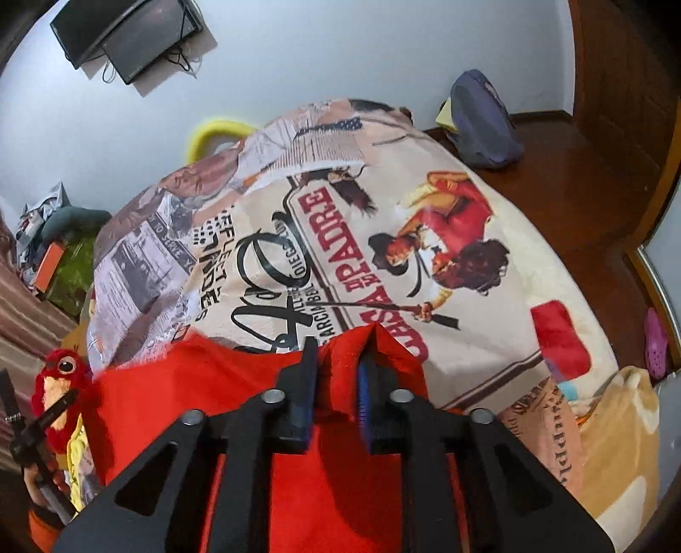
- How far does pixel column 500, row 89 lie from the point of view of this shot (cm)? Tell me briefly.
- It's roughly 89.2 centimeters from the lens.
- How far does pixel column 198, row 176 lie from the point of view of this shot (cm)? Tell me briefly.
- It's roughly 44.1 centimeters from the lens.
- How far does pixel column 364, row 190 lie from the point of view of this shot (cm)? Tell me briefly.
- It's roughly 30.4 centimeters from the lens.
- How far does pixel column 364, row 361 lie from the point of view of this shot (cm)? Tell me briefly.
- It's roughly 9.9 centimeters from the lens.
